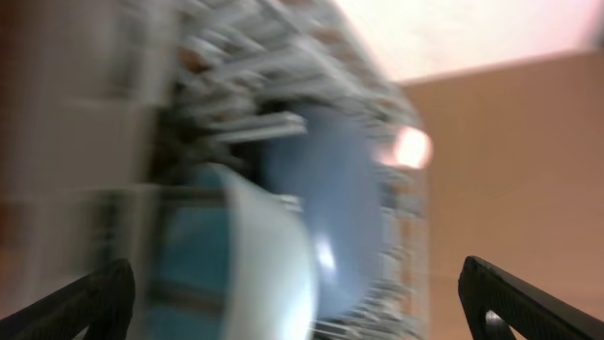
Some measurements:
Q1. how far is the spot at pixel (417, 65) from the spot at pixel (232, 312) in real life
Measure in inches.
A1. 24.7 inches

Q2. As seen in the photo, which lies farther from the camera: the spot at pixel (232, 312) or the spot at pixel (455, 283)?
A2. The spot at pixel (455, 283)

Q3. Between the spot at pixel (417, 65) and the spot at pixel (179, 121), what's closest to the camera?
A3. The spot at pixel (179, 121)

